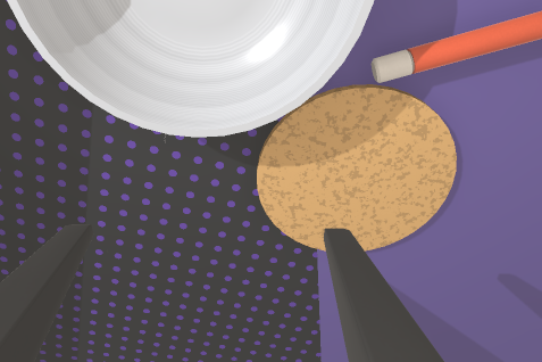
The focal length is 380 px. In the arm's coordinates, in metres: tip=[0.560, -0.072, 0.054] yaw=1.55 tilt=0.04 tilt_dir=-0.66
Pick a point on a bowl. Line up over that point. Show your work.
Bowl: at (191, 14)
Spot straight below the gripper: (231, 109)
Gap right in the image ≈ -0.014 m
Gap up in the image ≈ 0.041 m
Image right, in the arm's axes = (cos(yaw), sin(yaw)) = (cos(1.55), sin(1.55)) = (0.021, 1.000)
Image up, in the arm's axes = (-sin(yaw), cos(yaw)) = (-1.000, 0.021)
Move = gap right × image right + gap up × image up = -0.014 × (0.021, 1.000) + 0.041 × (-1.000, 0.021) = (-0.041, -0.013) m
New position = tip + move = (0.560, -0.072) + (-0.041, -0.013) = (0.519, -0.085) m
Distance to move = √((-0.041)² + (-0.013)²) = 0.043 m
Already lined up (within 0.02 m)? 0.043 ≥ 0.02, so no
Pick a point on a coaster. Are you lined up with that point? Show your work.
Coaster: at (356, 166)
Spot straight below the gripper: (231, 109)
Gap right in the image ≈ 0.058 m
Gap up in the image ≈ -0.024 m
Image right, in the arm's axes = (cos(yaw), sin(yaw)) = (cos(1.55), sin(1.55)) = (0.021, 1.000)
Image up, in the arm's axes = (-sin(yaw), cos(yaw)) = (-1.000, 0.021)
Move = gap right × image right + gap up × image up = 0.058 × (0.021, 1.000) + (-0.024) × (-1.000, 0.021) = (0.025, 0.057) m
New position = tip + move = (0.560, -0.072) + (0.025, 0.057) = (0.585, -0.015) m
Distance to move = √(0.025² + 0.057²) = 0.062 m
Lined up (within 0.02 m)? 0.062 ≥ 0.02, so no
